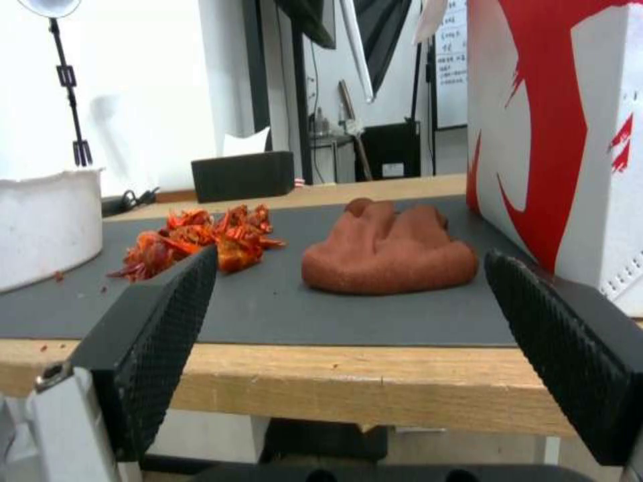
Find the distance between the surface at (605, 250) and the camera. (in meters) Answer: Somewhere near 0.193 m.
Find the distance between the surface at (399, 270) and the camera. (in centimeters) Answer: It's roughly 26.2 cm from the lens.
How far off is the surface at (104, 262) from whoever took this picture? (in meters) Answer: Depth: 0.431 m.
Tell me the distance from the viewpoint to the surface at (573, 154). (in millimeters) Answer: Close to 209 mm.
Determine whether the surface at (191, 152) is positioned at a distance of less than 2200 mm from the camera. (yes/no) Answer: Yes.
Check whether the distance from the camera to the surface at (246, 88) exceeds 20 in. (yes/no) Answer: Yes.
